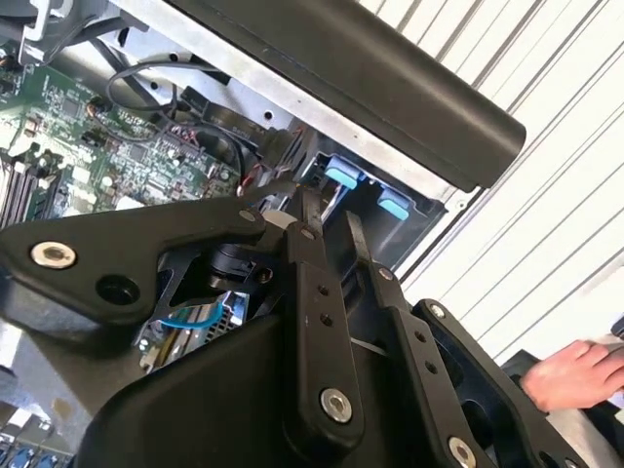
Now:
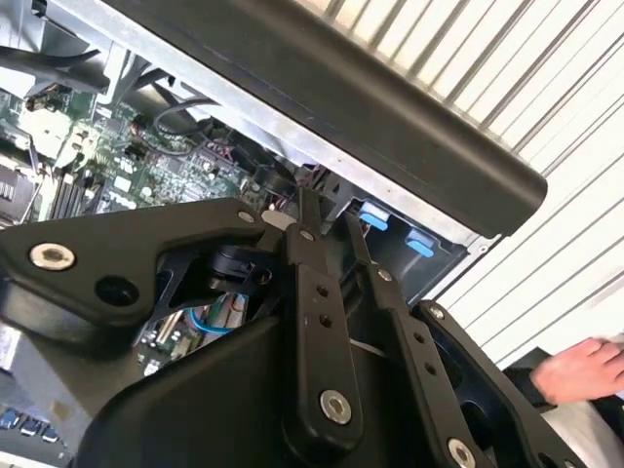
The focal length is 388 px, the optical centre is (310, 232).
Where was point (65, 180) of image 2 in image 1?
[16, 170]
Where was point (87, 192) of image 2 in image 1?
[40, 182]
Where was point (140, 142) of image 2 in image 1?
[100, 128]
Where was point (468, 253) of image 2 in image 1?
[446, 211]
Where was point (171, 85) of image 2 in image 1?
[123, 46]
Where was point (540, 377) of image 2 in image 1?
[530, 383]
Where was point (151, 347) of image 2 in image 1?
hidden
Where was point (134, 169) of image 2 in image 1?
[93, 157]
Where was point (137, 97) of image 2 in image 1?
[96, 80]
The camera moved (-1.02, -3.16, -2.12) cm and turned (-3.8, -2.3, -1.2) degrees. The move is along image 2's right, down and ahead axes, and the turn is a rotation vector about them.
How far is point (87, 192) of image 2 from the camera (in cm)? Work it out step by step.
In image 1: (40, 182)
Lens distortion: small
With the camera's turn undone = (40, 182) rotated by (3.8, 2.3, 1.2) degrees = (61, 152)
Shift in y = 152 - 192 = -40 px
Pixels from centre = 152 - 232 = -80 px
Depth = (focal length × move down - pixels from centre × move ahead) / shift = (388 × (-3.16) - (-80) × (-2.12)) / (-40) = (-1226.08 - 169.6) / (-40) = -1395.68 / (-40) = 34.9 cm
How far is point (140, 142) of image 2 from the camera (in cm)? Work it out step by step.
In image 1: (100, 128)
Lens distortion: small
With the camera's turn undone = (100, 128) rotated by (3.8, 2.3, 1.2) degrees = (118, 98)
Shift in y = 98 - 142 = -44 px
Pixels from centre = 98 - 232 = -134 px
Depth = (focal length × move down - pixels from centre × move ahead) / shift = (388 × (-3.16) - (-134) × (-2.12)) / (-44) = (-1226.08 - 284.08) / (-44) = -1510.16 / (-44) = 34.3 cm
